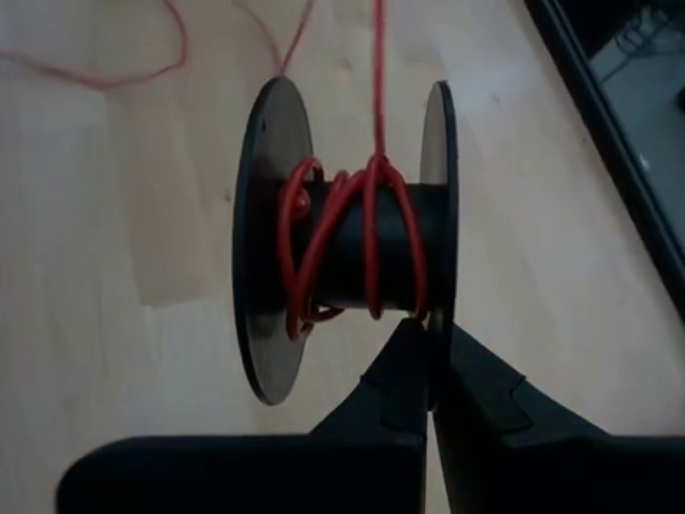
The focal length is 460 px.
The spot at pixel 283,449 lies at roughly 3.5 cm from the camera.
Checking the spot at pixel 484,150 against the black spool at 350,244, the one with less depth is the black spool at 350,244.
The distance from the camera to the spot at pixel 69,384 comes out to 23.7 cm.
From the viewpoint of this photo, the spot at pixel 24,309 is 24.4 cm away.
